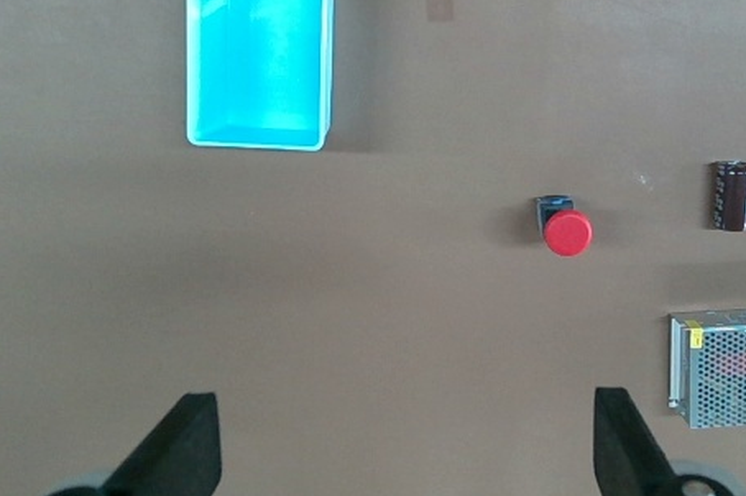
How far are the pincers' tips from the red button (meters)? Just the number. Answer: 0.365
